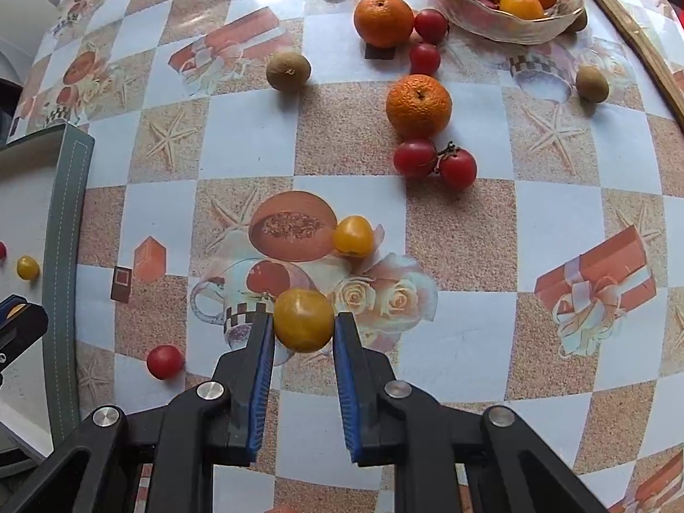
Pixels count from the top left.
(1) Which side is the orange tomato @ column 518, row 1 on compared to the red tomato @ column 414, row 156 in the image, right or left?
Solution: right
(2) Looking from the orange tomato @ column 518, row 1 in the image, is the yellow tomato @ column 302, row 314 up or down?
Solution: down
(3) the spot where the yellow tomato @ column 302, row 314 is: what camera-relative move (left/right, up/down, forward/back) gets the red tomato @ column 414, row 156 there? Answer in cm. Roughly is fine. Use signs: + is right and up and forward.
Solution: -6, -7, -6
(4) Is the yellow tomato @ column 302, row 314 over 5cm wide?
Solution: No.
